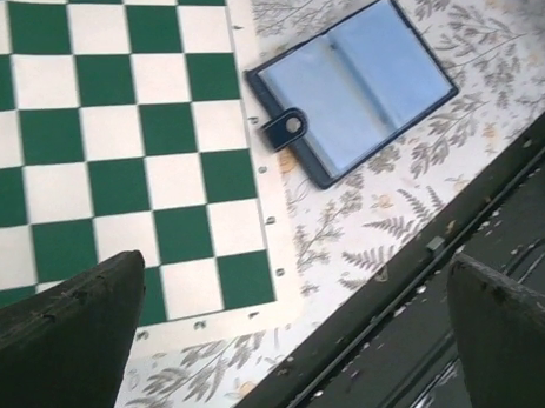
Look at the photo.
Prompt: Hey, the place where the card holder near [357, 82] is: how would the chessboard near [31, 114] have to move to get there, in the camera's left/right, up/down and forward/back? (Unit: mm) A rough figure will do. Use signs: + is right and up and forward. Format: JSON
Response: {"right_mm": 216, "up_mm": 37, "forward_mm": 75}

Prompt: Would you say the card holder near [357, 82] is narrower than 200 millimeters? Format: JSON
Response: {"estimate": true}

